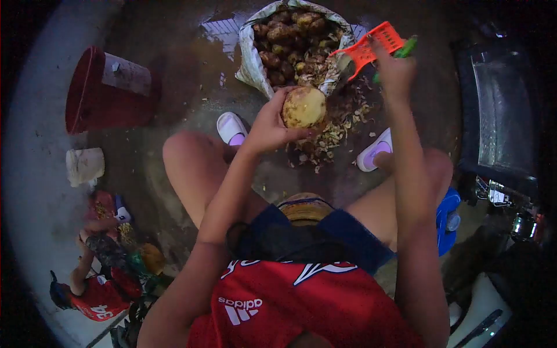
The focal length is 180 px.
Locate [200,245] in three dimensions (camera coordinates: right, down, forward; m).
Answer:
(-0.135, 0.127, 0.275)

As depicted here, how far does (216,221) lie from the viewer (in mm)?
292

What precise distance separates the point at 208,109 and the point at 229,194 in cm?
64.0

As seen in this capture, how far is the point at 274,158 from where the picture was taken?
0.784 metres

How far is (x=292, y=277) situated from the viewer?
0.699ft

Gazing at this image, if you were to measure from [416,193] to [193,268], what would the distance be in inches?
14.59

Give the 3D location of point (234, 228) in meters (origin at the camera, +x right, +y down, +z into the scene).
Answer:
(-0.083, 0.106, 0.328)

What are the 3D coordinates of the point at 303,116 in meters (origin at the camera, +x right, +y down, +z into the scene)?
(0.042, -0.090, 0.277)

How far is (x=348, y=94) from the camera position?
2.226 ft

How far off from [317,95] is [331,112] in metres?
0.490

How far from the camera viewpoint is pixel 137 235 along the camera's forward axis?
40.11 inches

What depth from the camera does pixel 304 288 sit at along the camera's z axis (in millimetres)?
188

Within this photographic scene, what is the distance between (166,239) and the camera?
3.356 feet

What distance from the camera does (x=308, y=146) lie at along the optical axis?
0.749 meters

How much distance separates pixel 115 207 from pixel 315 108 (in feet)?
4.940

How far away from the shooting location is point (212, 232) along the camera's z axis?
28.7 centimetres
